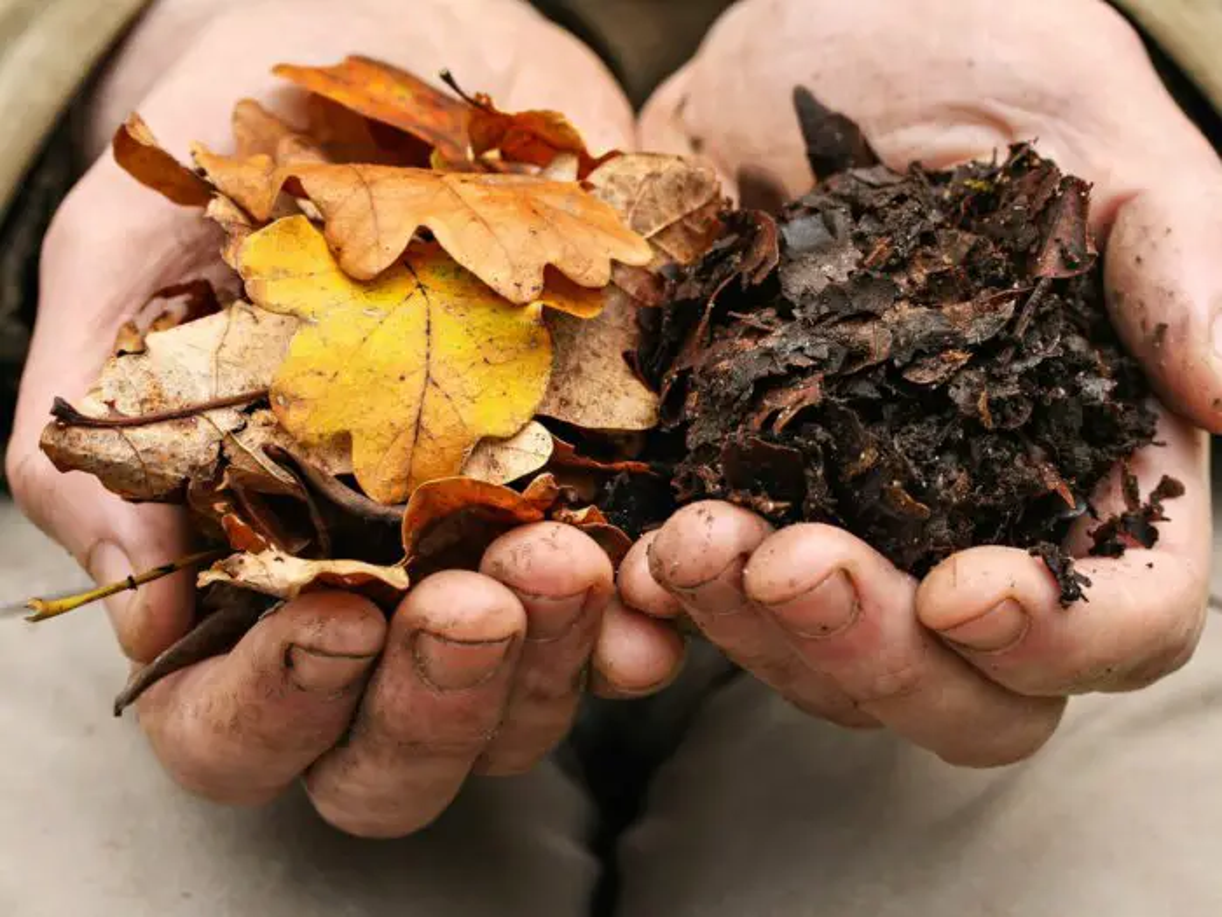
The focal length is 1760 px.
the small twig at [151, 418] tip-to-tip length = 33 mm
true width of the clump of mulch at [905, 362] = 86 mm
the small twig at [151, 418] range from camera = 283 mm
